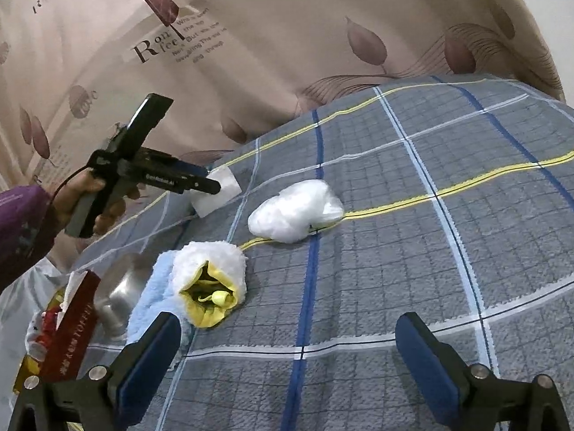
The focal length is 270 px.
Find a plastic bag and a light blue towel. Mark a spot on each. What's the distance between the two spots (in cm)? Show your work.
Plastic bag: at (305, 207), depth ~ 20.7 cm
Light blue towel: at (158, 299), depth ~ 21.2 cm
Difference across the image ~ 14.7 cm
Depth difference = 21.2 - 20.7 = 0.5 cm
Straight-line distance = sqrt(difference across the image**2 + depth difference**2) = sqrt(14.7**2 + 0.5**2) = 14.7 cm
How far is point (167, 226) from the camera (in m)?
0.410
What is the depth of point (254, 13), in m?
0.307
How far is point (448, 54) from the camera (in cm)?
31.2
